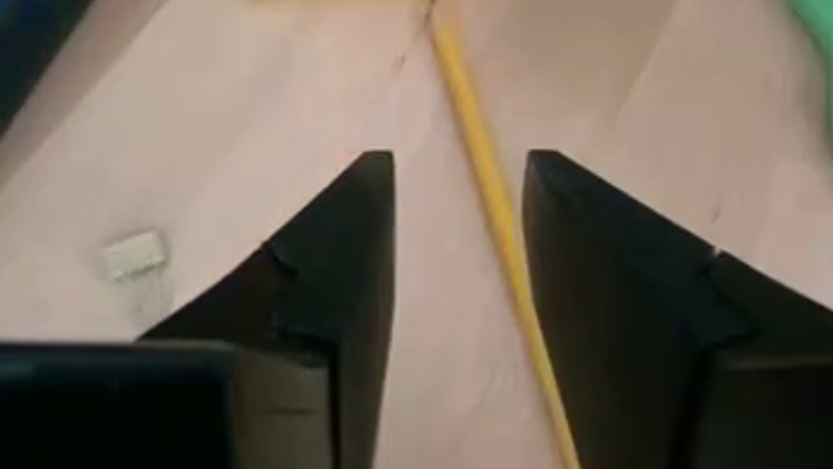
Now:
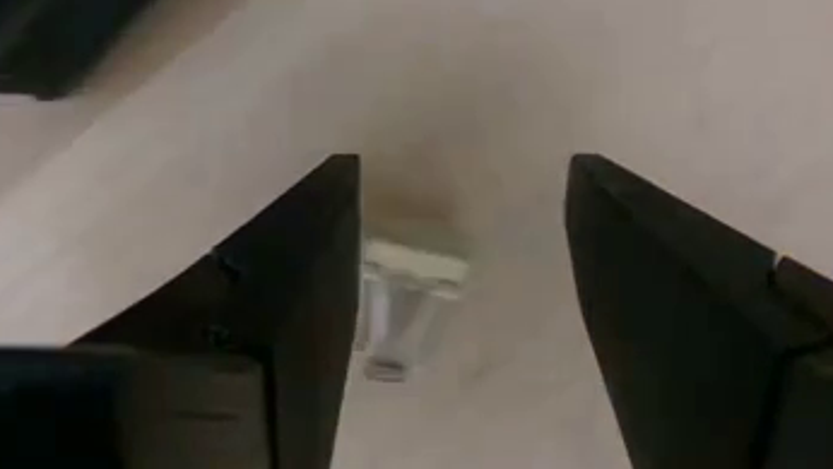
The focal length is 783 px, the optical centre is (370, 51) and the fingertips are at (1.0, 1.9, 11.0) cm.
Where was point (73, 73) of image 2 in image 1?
out of view
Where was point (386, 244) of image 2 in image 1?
[117, 243]
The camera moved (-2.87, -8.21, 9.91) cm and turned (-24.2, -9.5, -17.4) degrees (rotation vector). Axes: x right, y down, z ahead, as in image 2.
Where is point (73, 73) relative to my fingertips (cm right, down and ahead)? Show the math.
Match in image 1: out of view, so can't triangulate
Estimated depth ≈ 11.5 cm
Right of the camera = (x − centre x) × depth ÷ focal length = (73 − 370) × 11.5 ÷ 783 = -4.4 cm
Down from the camera = (y − centre y) × depth ÷ focal length = (73 − 51) × 11.5 ÷ 783 = 0.3 cm
Offset = (right, down, depth) − fingertips = (-4.4, 0.3, 11.5) − (1.0, 1.9, 11.0) = (-5.4, -1.6, 0.5) cm
Between the fingers? no
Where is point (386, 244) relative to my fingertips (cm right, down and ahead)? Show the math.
Match in image 1: (117, 243)
Lens distortion: small
Without the rotation = (117, 243) rotated by (24.2, 9.5, 17.4) degrees = (259, -152)
Parallax in y = -152 − 244 = -396 px
Pixels from centre = -152 − 51 = -203 px
Depth = (focal length × move down − pixels from centre × move ahead) ÷ parallax = (783 × (-8.21) − (-203) × 9.91) ÷ (-396) = (-6428.43 − (-2011.73)) ÷ (-396) = -4416.7 ÷ (-396) = 11.2 cm
Right of the camera = (x − centre x) × depth ÷ focal length = (386 − 370) × 11.2 ÷ 783 = 0.2 cm
Down from the camera = (y − centre y) × depth ÷ focal length = (244 − 51) × 11.2 ÷ 783 = 2.8 cm
Offset = (right, down, depth) − fingertips = (0.2, 2.8, 11.2) − (1.0, 1.9, 11.0) = (-0.8, 0.9, 0.2) cm
Between the fingers? yes
